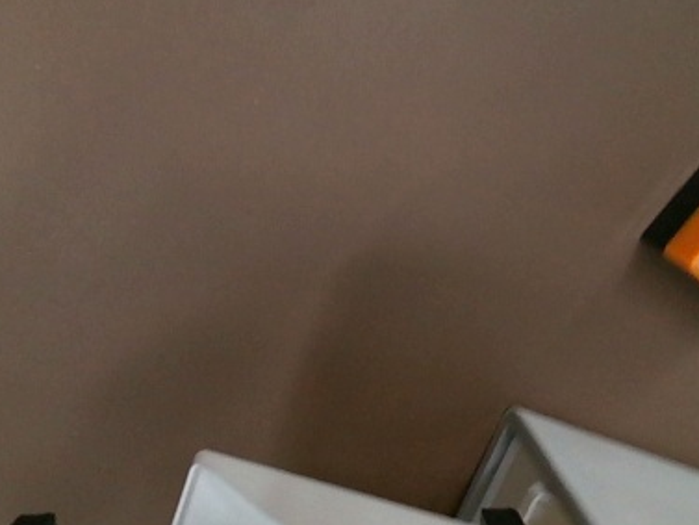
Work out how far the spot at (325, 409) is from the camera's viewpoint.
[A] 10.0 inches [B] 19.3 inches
[B]
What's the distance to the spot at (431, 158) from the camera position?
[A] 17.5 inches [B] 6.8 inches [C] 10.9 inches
[A]
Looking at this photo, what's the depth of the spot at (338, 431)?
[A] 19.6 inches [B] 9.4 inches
[A]
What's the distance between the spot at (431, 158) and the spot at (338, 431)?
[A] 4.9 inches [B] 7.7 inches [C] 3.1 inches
[B]
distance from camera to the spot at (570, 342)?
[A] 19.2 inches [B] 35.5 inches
[A]
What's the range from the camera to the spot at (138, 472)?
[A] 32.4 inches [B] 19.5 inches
[B]
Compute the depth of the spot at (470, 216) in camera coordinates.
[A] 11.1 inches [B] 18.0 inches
[B]
